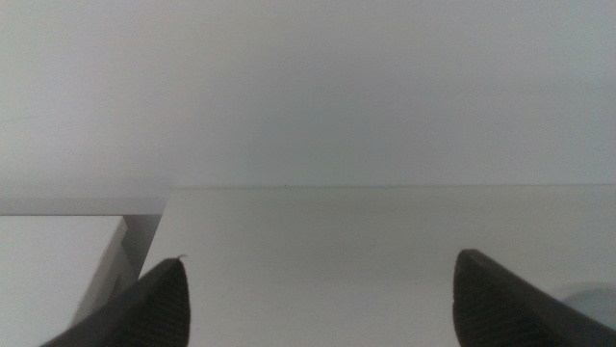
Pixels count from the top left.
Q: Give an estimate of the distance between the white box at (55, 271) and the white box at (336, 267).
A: ~34.9 centimetres
